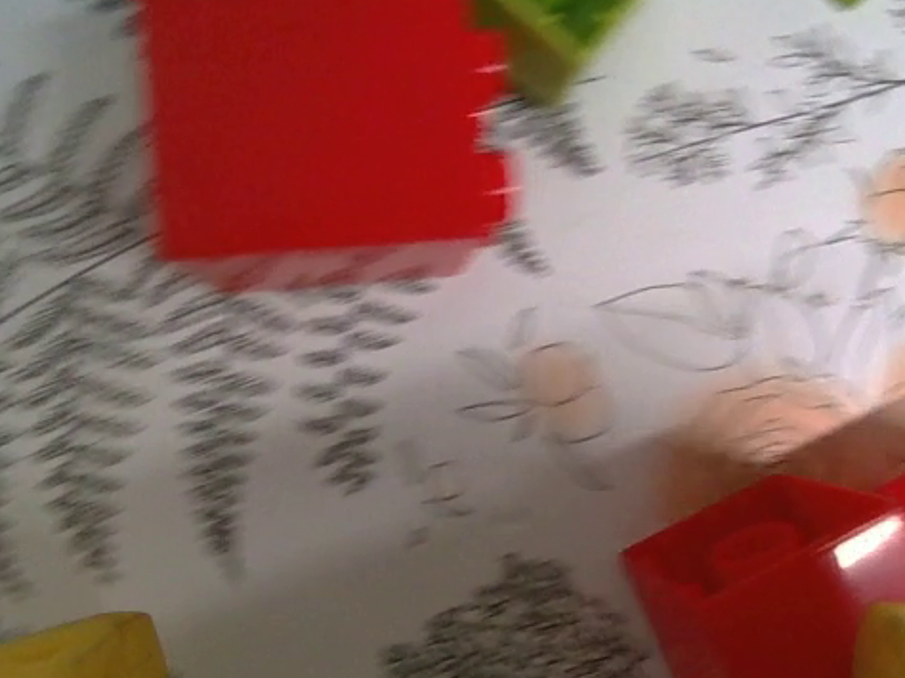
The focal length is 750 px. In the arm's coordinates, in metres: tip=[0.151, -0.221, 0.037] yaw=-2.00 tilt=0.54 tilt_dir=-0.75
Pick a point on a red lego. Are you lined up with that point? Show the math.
Red lego: at (317, 105)
Spot straight below the gripper: (478, 592)
Offset right in the picture: about -0.023 m
Offset up in the picture: about 0.065 m
Picture right, in the arm's axes = (cos(yaw), sin(yaw)) = (cos(-2.00), sin(-2.00)) = (-0.416, -0.909)
Picture up, in the arm's axes = (-sin(yaw), cos(yaw)) = (0.909, -0.416)
Move = offset right * picture right + offset up * picture up = -0.023 * (-0.416, -0.909) + 0.065 * (0.909, -0.416) = (0.069, -0.006) m
New position = tip + move = (0.151, -0.221) + (0.069, -0.006) = (0.220, -0.227) m
Distance to move = sqrt(0.069^2 + (-0.006)^2) = 0.069 m
Lined up (within 0.02 m)? 0.069 >= 0.02, so no
